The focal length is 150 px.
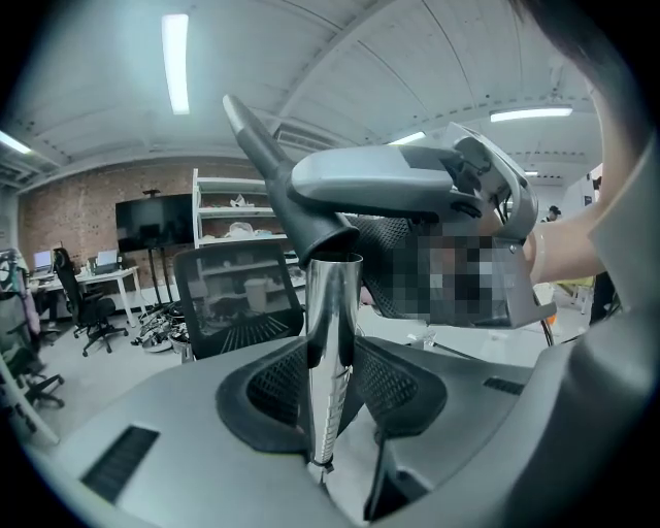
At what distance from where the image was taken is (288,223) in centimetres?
9.6

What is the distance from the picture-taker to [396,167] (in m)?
0.07

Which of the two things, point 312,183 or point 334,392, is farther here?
point 334,392

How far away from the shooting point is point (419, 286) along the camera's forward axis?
0.11 metres

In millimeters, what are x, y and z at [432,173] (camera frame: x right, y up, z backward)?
(52, 45, -65)

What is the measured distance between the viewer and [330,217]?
8.9 cm

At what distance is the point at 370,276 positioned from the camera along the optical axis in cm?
13.0

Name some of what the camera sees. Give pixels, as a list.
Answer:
- shiny metal vacuum wand (333, 310)

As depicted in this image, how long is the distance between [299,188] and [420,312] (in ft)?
0.38

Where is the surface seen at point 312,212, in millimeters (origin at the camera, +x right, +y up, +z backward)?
(-10, 29, -90)

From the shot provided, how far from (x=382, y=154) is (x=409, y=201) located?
29 millimetres

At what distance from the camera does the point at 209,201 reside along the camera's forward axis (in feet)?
5.54

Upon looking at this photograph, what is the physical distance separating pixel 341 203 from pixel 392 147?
0.04 meters

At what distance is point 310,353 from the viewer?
90 millimetres

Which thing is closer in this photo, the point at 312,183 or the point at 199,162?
the point at 312,183

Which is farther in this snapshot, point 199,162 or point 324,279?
point 199,162

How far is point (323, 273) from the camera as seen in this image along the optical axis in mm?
81
